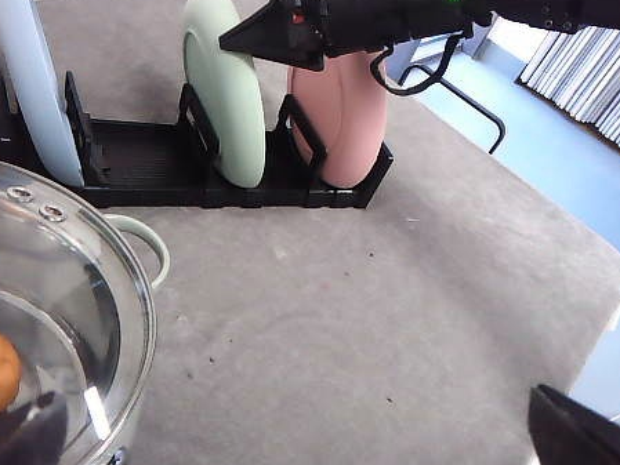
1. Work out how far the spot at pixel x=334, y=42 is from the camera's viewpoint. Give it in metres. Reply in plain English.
Close to 0.53 m.
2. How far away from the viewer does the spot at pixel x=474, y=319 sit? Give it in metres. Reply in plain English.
0.70 m or so.
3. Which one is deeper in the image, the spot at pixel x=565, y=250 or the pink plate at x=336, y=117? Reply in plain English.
Looks like the spot at pixel x=565, y=250.
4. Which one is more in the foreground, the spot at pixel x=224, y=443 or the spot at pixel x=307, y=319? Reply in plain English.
Pretty sure it's the spot at pixel x=224, y=443.
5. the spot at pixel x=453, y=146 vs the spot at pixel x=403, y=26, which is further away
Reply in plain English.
Farther: the spot at pixel x=453, y=146
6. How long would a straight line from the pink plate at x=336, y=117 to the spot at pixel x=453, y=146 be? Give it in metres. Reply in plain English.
Looks like 0.38 m.
